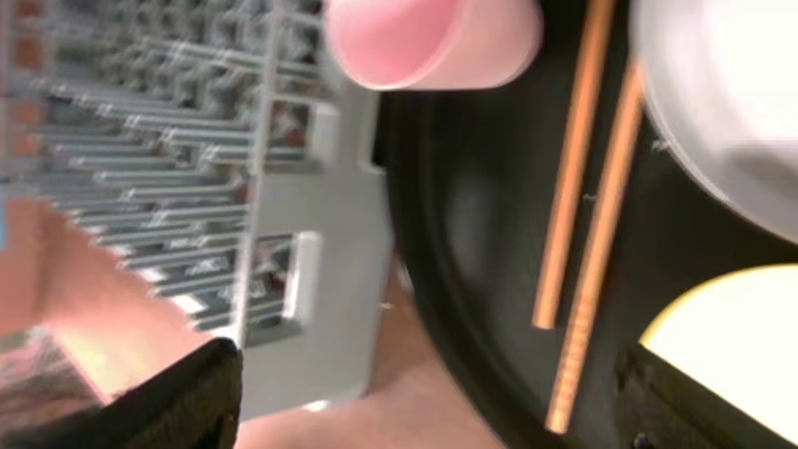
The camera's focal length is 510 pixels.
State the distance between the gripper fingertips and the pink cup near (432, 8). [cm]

Roughly 19.1 centimetres.

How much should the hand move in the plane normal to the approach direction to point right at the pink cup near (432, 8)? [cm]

Right: 0.4 centimetres, then up: 4.3 centimetres.

